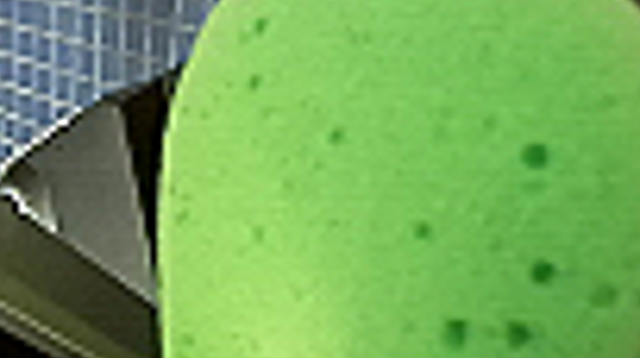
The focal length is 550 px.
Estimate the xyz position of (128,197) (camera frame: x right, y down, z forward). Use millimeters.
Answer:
(-155, 15, 436)

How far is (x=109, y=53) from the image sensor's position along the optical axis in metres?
0.82

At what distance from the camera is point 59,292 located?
0.19m

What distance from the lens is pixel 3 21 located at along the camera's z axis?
37.24 inches

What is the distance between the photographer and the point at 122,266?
44.5 centimetres

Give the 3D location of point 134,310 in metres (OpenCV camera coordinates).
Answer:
(-0.075, 0.053, 0.215)

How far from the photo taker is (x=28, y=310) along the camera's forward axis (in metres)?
0.19

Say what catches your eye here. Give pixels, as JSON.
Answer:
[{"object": "bright green sponge", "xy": [442, 222]}]

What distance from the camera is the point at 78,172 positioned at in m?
0.47

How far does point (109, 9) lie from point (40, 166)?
0.40 meters

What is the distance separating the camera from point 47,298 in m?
0.19

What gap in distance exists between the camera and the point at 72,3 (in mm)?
846
